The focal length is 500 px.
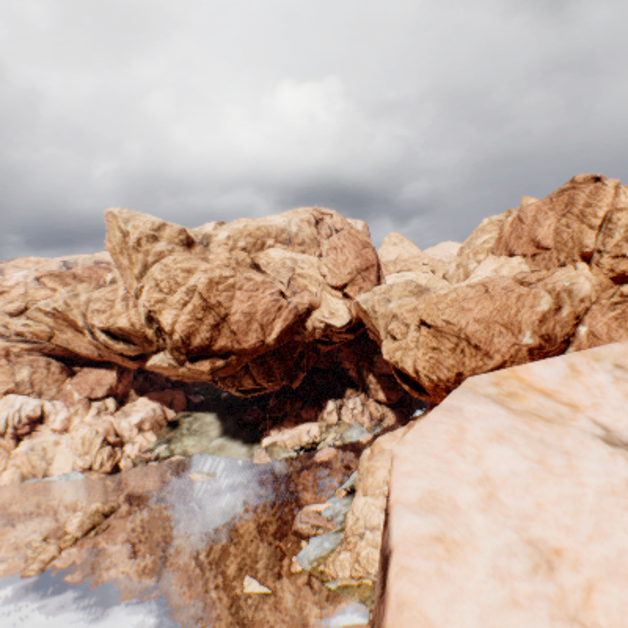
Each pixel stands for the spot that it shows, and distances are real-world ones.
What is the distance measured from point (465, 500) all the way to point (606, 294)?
2463 inches

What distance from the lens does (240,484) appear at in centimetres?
7972

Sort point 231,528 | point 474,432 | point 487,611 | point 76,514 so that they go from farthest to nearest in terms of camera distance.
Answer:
1. point 76,514
2. point 231,528
3. point 474,432
4. point 487,611

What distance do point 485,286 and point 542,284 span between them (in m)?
6.41

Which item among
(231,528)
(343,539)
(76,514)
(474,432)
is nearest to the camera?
(474,432)

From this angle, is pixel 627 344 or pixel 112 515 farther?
pixel 112 515

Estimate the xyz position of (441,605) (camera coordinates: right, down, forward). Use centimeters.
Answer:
(111, 246, 442)

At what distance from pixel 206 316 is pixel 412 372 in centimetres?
3070

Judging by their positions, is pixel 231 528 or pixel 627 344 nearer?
pixel 627 344

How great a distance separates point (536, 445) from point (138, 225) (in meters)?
81.2

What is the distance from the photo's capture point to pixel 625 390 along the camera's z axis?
21.9 ft

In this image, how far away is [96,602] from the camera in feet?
180

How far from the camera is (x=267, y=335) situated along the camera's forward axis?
3001 inches

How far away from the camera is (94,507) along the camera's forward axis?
241ft

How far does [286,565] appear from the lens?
5590 centimetres

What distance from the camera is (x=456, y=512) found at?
519 cm

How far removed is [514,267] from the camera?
6543 centimetres

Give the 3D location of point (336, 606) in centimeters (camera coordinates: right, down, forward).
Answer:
(232, 2642, 4801)

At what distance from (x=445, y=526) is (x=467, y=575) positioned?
50 cm

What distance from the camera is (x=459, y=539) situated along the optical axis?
4.93 meters

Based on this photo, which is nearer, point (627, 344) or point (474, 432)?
point (474, 432)

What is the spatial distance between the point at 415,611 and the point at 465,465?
1.75 metres

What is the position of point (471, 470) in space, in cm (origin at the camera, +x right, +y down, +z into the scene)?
(177, 172, 563)
